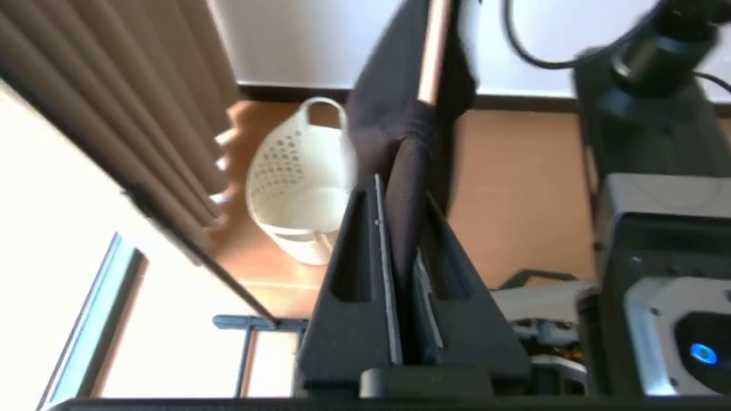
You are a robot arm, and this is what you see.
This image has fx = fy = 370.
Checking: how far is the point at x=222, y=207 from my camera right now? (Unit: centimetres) 140.3 centimetres
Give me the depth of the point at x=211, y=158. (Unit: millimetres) 1226 millimetres
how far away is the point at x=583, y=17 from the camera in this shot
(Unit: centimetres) 122.5 centimetres
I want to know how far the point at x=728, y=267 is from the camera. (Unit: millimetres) 378 millimetres
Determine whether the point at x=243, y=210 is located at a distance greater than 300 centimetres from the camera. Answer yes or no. no
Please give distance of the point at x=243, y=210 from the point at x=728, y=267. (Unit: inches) 51.4 inches
